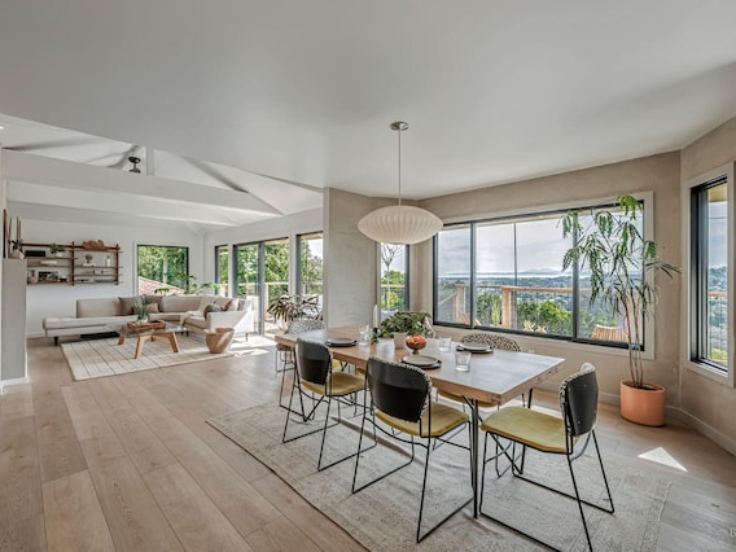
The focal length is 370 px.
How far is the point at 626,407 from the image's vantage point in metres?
3.45

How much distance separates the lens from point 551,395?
13.6 feet

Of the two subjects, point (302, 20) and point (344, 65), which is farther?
point (344, 65)

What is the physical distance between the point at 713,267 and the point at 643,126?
1.36 metres

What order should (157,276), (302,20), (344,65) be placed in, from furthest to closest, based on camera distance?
(157,276)
(344,65)
(302,20)

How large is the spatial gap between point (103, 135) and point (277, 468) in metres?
3.04

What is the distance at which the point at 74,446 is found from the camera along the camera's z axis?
279 centimetres

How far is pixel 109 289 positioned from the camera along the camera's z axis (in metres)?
8.71

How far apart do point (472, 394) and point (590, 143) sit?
8.82ft

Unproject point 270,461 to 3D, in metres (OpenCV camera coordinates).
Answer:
(-0.69, 1.31, 2.60)

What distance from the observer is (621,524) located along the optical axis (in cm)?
201

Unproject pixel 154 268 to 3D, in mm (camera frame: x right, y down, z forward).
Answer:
(-5513, -185, 9475)

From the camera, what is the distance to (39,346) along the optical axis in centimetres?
667

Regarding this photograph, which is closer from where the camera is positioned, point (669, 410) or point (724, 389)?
point (724, 389)

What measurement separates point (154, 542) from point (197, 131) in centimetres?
282

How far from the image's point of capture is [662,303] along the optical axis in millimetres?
3562

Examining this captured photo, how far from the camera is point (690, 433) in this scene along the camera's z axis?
316 centimetres

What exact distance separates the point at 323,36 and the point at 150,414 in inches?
138

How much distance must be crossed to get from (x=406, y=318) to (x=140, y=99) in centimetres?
241

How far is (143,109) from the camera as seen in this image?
2.62m

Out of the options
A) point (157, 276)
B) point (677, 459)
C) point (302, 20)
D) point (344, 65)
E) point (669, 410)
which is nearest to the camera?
point (302, 20)

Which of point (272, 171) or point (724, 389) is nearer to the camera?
point (724, 389)

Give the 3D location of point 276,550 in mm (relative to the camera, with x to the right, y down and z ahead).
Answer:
(-442, 1321, 1782)
